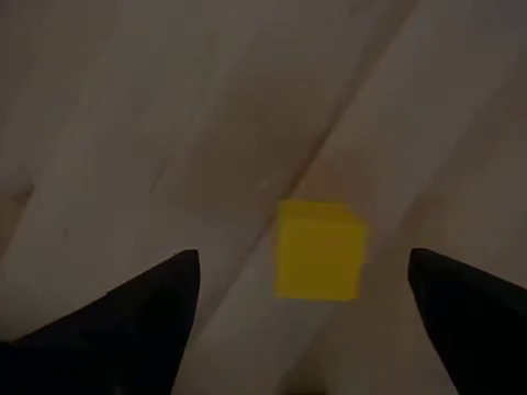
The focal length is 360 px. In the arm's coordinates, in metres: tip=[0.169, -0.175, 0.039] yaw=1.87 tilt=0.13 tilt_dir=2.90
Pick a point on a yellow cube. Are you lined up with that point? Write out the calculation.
Yellow cube: pixel (321, 249)
Going straight down, the gripper lands at: (302, 249)
Error right in the image ≈ 0.007 m
Error up in the image ≈ -0.001 m
Image right, in the arm's axes = (cos(yaw), sin(yaw)) = (cos(1.87), sin(1.87)) = (-0.295, 0.956)
Image up, in the arm's axes = (-sin(yaw), cos(yaw)) = (-0.956, -0.295)
Move = error right · image right + error up · image up = 0.007 · (-0.295, 0.956) + (-0.001) · (-0.956, -0.295) = (-0.001, 0.007) m
Target = tip + move = (0.169, -0.175) + (-0.001, 0.007) = (0.168, -0.168) m
Distance to move = √((-0.001)² + 0.007²) = 0.007 m
Lined up (within 0.02 m)? 0.007 < 0.02, so yes
